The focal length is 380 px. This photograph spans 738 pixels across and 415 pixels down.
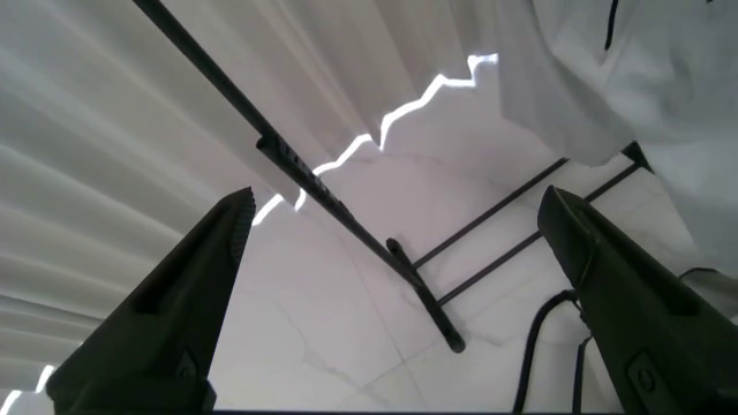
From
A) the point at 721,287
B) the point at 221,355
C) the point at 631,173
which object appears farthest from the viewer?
the point at 221,355

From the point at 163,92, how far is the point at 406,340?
0.990 meters

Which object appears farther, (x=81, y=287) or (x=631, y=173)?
(x=81, y=287)

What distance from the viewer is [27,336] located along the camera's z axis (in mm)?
1395

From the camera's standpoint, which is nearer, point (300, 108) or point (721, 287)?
point (721, 287)

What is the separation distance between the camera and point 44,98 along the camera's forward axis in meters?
0.965

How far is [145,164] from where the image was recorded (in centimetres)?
121.7

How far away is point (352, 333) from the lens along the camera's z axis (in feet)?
3.788

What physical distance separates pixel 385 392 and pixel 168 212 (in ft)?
3.209

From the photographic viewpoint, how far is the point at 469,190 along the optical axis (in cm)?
121.5

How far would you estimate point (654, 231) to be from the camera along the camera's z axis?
0.947 meters

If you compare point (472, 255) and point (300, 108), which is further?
point (300, 108)

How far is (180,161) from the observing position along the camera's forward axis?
1261mm

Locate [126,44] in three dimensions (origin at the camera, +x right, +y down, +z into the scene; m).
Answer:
(-0.617, -0.424, 0.945)

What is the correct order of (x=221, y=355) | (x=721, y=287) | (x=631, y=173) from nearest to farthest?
(x=721, y=287), (x=631, y=173), (x=221, y=355)

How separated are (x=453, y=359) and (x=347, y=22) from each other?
1051 millimetres

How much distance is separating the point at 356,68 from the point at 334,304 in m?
0.813

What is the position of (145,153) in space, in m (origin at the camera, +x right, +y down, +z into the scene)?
(-0.710, -0.178, 1.190)

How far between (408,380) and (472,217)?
51.9 centimetres

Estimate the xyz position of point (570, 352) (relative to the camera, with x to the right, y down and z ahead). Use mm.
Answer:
(496, 349, 897)

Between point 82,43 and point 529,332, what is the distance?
52.32 inches

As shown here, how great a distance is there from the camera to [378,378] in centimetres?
105.8

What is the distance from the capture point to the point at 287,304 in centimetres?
130.7
